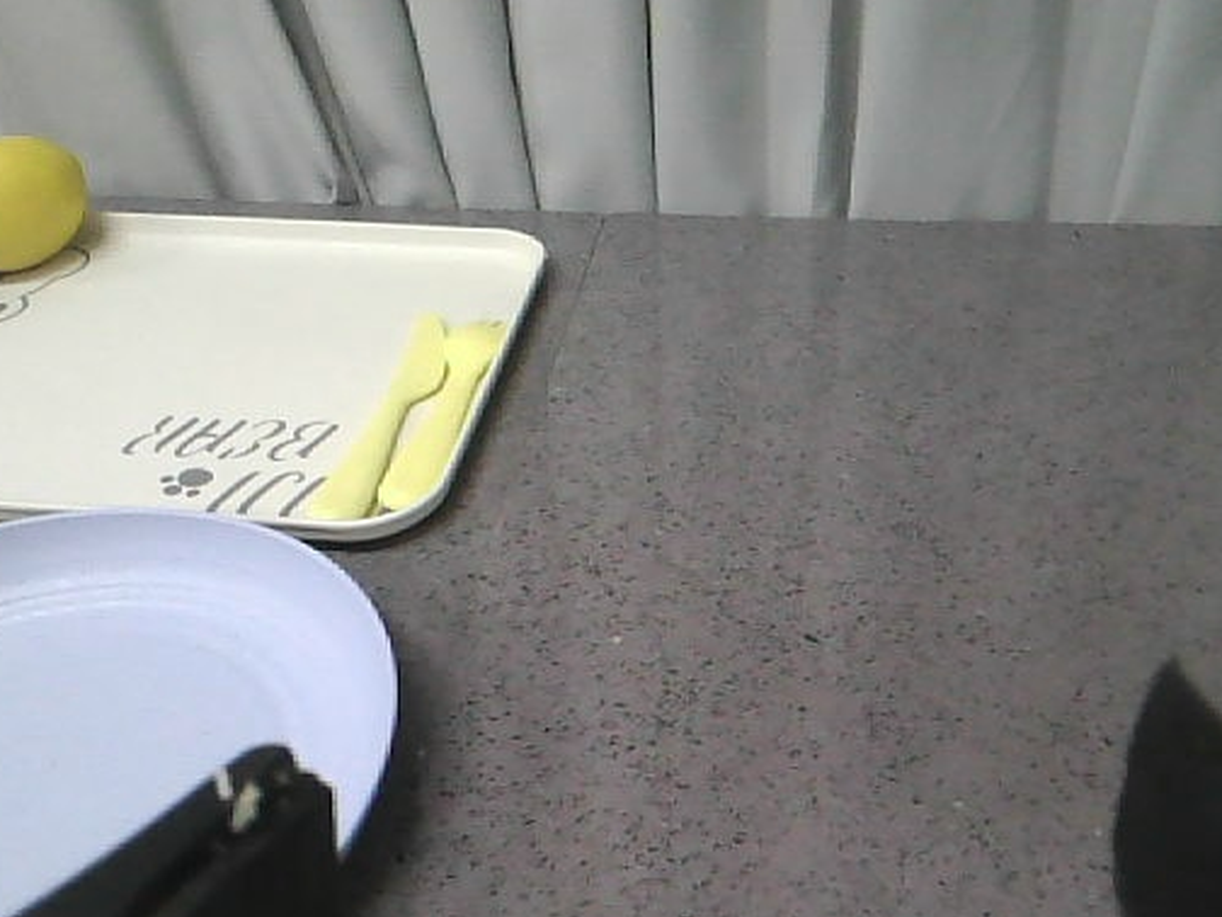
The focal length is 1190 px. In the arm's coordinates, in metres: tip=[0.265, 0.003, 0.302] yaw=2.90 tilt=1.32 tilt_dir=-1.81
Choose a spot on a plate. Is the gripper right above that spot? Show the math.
Plate: pixel (122, 716)
Where the gripper would land: below the picture
Error right in the picture ≈ -0.195 m
Error up in the picture ≈ 0.197 m
Picture right, in the arm's axes = (cos(yaw), sin(yaw)) = (cos(2.90), sin(2.90)) = (-0.971, 0.239)
Picture up, in the arm's axes = (-sin(yaw), cos(yaw)) = (-0.239, -0.971)
Move = error right * picture right + error up * picture up = -0.195 * (-0.971, 0.239) + 0.197 * (-0.239, -0.971) = (0.142, -0.238) m
Goal = tip + move = (0.265, 0.003) + (0.142, -0.238) = (0.407, -0.235) m
Length of the move = sqrt(0.142^2 + (-0.238)^2) = 0.277 m
Lined up (within 0.02 m)? 0.277 >= 0.02, so no
